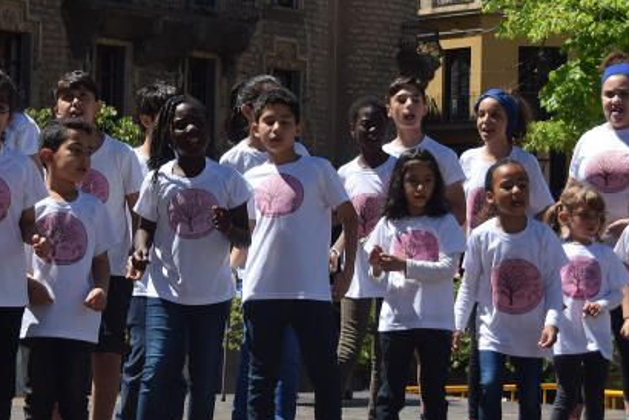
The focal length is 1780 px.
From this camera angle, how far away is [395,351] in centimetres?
871

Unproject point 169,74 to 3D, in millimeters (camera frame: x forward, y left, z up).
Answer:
(40789, 3324, 3116)

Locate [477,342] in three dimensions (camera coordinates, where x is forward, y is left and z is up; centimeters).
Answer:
(893, -81, -66)

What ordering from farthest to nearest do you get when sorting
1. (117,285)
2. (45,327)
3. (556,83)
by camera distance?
1. (556,83)
2. (117,285)
3. (45,327)

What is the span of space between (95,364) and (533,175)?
2.46 metres

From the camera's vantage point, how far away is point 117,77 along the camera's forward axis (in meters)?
40.0

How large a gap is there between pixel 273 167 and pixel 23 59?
3001 cm

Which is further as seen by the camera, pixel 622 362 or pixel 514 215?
pixel 622 362

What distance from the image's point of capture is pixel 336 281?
8.73 meters

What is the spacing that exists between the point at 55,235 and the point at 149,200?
795mm

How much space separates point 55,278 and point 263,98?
151 centimetres

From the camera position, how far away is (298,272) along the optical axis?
8.28 m

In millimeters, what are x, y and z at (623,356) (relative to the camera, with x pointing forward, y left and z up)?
(10332, -1758, -834)

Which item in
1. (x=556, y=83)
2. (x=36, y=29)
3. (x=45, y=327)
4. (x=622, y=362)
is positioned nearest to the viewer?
(x=45, y=327)

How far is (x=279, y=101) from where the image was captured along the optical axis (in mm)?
8382

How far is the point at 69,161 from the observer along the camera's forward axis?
7.76 metres

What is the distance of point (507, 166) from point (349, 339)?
161 cm

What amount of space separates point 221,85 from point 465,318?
109 ft

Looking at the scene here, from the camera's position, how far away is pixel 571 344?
9.33m

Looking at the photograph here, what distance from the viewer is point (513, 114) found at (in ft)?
31.8

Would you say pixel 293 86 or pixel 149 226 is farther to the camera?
pixel 293 86

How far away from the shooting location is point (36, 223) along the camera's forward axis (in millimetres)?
7539
